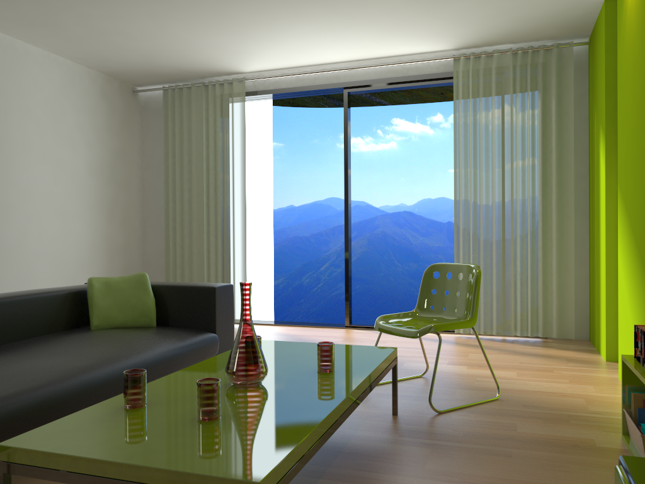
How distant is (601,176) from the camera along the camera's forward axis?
4.25m

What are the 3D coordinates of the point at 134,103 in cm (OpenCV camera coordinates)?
(-211, -156, 627)

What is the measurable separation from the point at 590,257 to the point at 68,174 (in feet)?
15.9

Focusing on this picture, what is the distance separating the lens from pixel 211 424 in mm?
1715

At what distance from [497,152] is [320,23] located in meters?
1.92

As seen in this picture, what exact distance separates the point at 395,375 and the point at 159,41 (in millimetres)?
3621

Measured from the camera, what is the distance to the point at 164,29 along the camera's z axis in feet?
15.1

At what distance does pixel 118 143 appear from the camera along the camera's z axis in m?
6.01

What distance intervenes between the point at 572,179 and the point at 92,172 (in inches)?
179

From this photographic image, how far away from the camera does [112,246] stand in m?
5.92

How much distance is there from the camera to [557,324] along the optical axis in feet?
16.0

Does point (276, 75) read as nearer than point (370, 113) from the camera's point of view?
Yes

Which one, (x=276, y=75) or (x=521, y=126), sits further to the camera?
(x=276, y=75)

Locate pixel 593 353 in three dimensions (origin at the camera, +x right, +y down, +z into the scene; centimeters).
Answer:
(212, 87, 437)

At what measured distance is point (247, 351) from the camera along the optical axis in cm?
214

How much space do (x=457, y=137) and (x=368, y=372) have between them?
3368 millimetres

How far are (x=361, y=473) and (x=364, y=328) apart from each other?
3.40m

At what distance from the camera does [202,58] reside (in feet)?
17.5

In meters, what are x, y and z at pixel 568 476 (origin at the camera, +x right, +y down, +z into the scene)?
(0.94, 0.89, 2.13)

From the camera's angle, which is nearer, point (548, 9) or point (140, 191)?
point (548, 9)

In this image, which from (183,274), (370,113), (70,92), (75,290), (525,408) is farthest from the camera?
(370,113)

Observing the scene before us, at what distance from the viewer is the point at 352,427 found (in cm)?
270

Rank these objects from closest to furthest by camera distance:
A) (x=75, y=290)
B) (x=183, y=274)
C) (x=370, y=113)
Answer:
(x=75, y=290)
(x=183, y=274)
(x=370, y=113)
